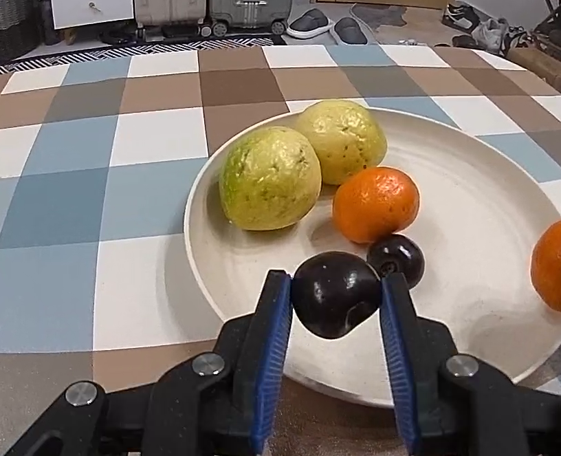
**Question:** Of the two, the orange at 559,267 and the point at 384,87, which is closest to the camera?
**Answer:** the orange at 559,267

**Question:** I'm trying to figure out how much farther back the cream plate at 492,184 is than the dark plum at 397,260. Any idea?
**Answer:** 6.3 cm

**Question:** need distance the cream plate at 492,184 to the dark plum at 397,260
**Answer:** 11.0 cm

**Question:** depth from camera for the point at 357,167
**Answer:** 21.8 cm

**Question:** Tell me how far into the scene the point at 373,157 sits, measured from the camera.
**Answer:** 22.0 cm

